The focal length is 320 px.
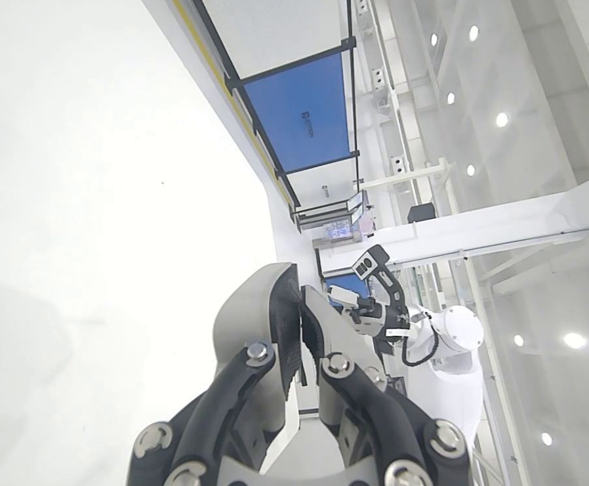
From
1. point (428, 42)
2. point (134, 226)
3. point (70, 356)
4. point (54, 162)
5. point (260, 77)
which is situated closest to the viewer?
point (70, 356)

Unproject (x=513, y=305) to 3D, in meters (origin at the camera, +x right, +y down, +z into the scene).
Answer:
(3.311, 0.944, 4.342)

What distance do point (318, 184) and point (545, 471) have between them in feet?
16.985

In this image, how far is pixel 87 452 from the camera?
0.551 feet

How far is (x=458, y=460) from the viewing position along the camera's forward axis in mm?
60

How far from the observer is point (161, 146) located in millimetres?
346

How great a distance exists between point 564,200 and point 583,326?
1.485 metres

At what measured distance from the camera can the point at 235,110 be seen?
2.487m

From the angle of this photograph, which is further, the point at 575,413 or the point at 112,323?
the point at 575,413

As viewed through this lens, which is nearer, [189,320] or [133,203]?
[133,203]

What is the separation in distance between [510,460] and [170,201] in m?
6.189

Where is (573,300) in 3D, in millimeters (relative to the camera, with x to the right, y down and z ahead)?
(3323, 675, 3394)

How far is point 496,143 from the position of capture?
437.7cm

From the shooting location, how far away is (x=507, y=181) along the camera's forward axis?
4216 mm

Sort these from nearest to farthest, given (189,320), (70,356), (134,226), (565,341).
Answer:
(70,356) → (134,226) → (189,320) → (565,341)

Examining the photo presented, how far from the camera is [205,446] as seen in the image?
0.063 metres

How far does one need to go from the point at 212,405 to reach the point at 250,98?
2.821 m

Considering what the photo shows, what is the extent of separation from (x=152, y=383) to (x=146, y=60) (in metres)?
0.338

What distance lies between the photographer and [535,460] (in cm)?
387.0

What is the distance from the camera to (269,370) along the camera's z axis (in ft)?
0.285

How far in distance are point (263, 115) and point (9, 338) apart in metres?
2.898

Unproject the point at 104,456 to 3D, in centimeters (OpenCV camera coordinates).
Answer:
(-12.6, 14.0, 17.8)

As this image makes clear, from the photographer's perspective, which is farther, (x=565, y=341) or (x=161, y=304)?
(x=565, y=341)
